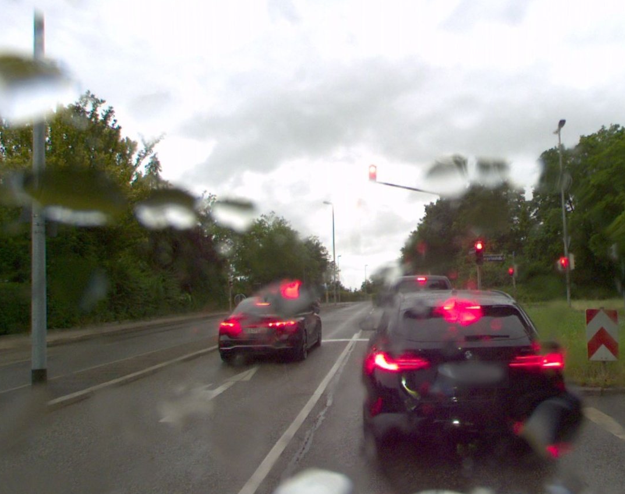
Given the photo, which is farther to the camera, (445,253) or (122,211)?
(445,253)

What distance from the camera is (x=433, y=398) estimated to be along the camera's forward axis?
4.70 m

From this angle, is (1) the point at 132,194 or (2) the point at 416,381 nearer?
(2) the point at 416,381

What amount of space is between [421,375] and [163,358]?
9209 mm

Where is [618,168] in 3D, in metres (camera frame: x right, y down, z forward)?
(24.38, -6.17, 42.11)

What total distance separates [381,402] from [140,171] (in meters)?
31.1

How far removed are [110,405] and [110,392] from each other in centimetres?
101

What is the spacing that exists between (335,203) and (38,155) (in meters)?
48.6

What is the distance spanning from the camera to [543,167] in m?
50.5

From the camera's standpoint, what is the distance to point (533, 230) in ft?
159

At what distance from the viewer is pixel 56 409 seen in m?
8.18

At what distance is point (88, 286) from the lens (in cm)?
2936

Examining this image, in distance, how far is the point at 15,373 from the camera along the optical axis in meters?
12.8

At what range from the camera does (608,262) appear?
148ft

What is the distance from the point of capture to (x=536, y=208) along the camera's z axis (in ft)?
167

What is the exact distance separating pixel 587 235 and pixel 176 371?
44378 mm

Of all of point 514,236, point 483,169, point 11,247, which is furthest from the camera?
point 483,169

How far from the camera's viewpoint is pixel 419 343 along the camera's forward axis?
190 inches

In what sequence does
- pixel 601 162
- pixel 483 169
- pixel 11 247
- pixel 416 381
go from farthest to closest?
pixel 483 169, pixel 601 162, pixel 11 247, pixel 416 381

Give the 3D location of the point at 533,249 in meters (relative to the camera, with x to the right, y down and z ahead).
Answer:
(21.11, 0.14, 51.03)

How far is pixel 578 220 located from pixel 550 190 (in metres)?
6.13

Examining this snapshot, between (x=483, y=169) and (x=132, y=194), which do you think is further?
(x=483, y=169)

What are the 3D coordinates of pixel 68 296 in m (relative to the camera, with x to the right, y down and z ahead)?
(-10.64, 2.27, 27.08)
